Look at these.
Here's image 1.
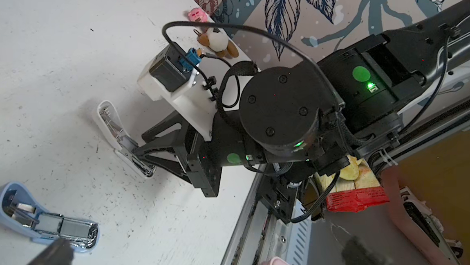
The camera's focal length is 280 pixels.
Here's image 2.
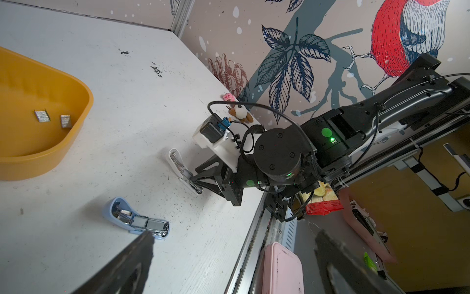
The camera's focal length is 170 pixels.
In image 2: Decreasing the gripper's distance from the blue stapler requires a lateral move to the left.
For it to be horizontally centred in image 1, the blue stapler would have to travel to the right.
